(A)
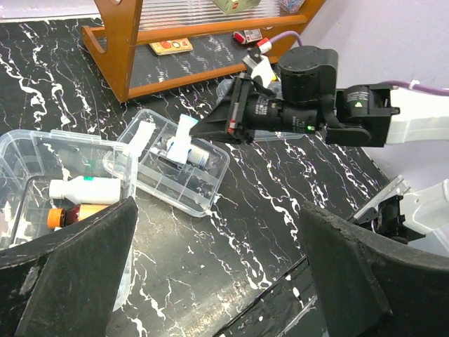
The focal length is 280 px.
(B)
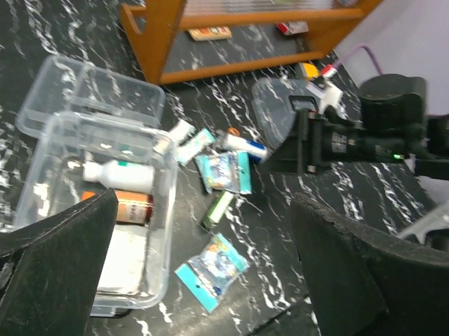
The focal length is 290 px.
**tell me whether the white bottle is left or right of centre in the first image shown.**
left

